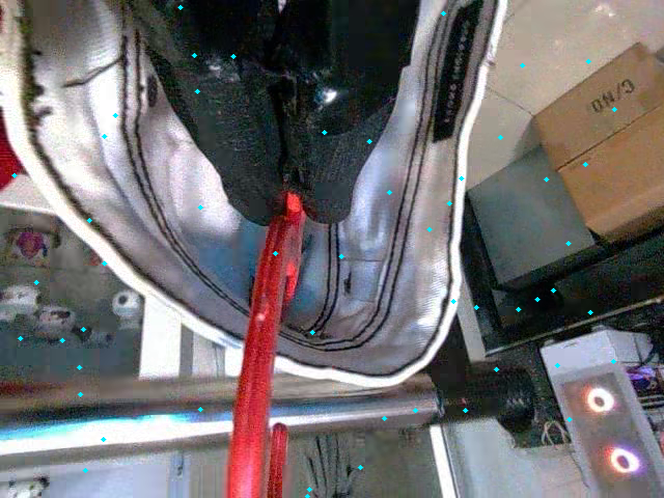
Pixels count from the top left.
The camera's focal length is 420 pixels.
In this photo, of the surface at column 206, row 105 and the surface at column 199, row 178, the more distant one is the surface at column 199, row 178.
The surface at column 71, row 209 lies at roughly 82 mm from the camera.
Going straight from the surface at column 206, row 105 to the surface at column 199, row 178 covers 66 mm.
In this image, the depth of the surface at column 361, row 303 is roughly 154 mm.
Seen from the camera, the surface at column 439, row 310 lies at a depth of 142 mm.
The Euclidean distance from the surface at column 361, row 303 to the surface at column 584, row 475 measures 1191 mm.
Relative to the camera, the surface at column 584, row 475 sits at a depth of 1030 mm.
